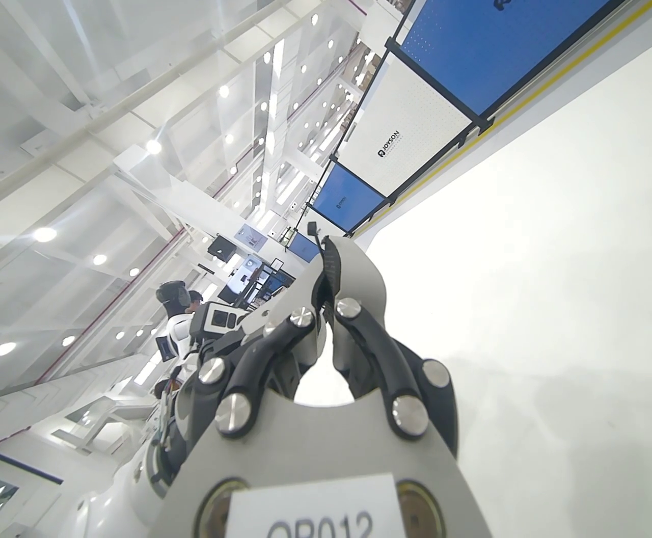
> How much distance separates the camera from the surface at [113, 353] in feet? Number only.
15.6
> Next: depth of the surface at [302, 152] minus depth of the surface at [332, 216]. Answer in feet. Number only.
7.2
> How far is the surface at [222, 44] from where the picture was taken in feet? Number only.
11.1
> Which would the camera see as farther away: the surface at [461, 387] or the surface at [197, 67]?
surface at [197, 67]
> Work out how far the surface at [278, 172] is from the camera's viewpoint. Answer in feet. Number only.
18.6
